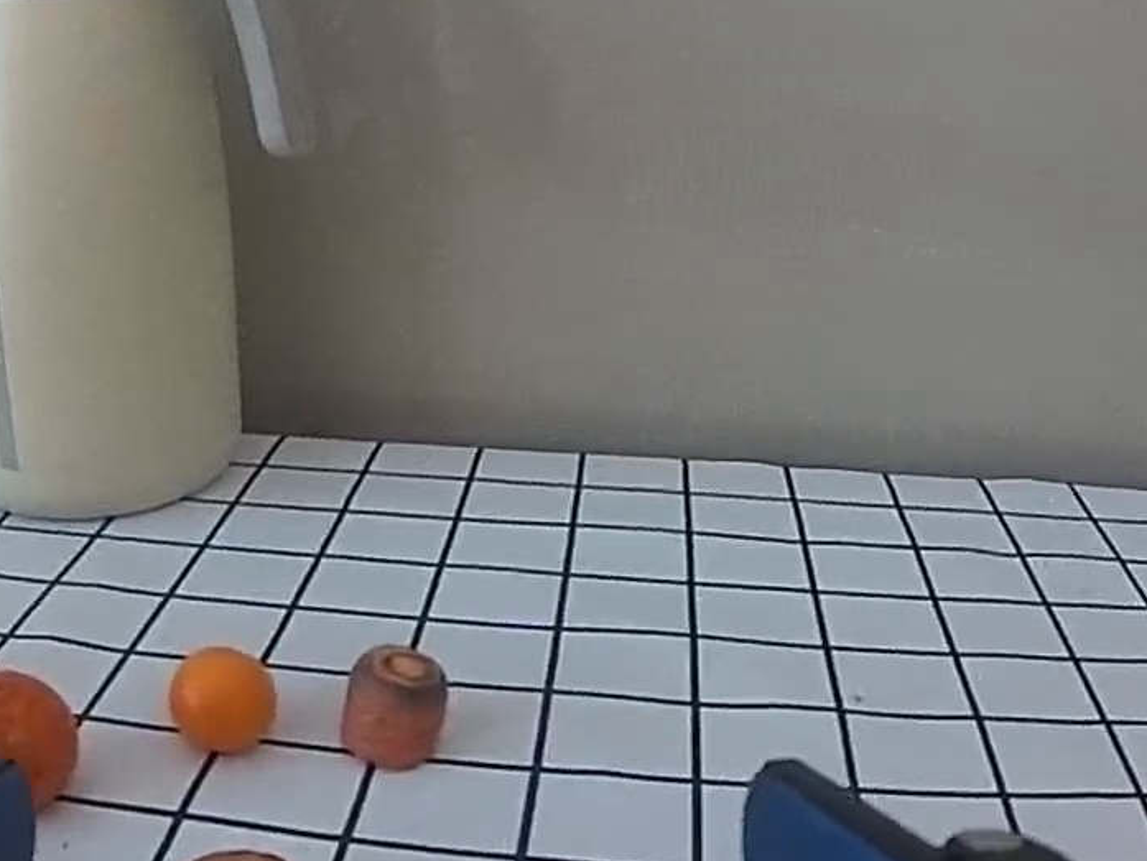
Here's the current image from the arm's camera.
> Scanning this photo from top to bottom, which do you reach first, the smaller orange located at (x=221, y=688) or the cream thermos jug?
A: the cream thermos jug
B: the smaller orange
A
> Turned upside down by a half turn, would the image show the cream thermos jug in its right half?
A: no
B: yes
B
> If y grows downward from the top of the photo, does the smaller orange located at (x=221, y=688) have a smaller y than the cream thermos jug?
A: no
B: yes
A
